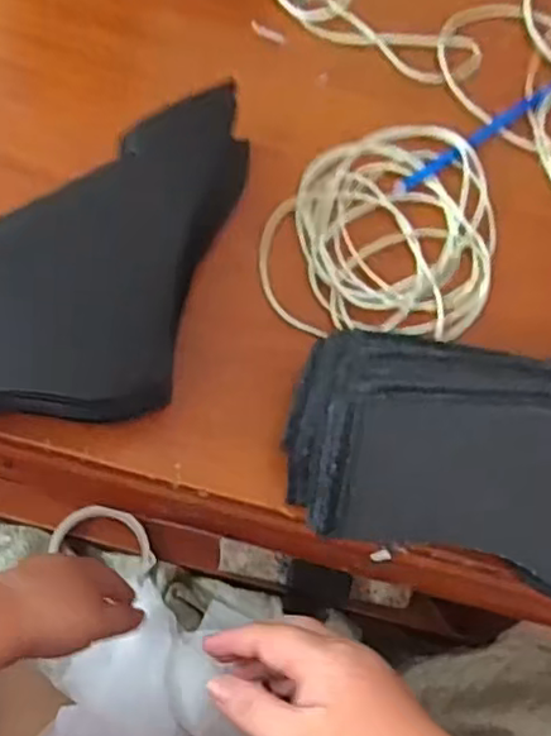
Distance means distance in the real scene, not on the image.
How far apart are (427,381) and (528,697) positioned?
42.1 centimetres

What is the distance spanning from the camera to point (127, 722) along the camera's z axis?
1.813ft

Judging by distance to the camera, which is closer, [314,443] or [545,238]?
[314,443]

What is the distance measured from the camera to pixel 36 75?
42.8cm

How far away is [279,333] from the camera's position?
39.5 cm

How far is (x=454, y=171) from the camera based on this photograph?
435 mm

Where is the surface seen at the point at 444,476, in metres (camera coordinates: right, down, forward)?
(0.071, 0.050, 0.347)

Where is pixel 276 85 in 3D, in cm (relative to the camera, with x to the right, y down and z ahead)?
(-0.4, -13.2, 44.2)

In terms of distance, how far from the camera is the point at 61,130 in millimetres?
421

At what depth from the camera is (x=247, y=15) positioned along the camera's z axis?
1.489 feet

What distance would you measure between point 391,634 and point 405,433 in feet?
1.359

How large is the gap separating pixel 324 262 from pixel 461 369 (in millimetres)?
89

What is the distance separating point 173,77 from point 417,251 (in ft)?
0.496

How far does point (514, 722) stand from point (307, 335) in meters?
0.416

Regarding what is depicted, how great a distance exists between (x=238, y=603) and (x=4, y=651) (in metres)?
0.304

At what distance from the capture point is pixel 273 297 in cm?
40.2

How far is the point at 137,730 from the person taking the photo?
1.795ft

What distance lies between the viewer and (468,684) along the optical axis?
654 millimetres

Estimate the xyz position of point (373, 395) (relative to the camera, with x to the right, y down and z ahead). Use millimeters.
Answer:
(40, 16, 346)
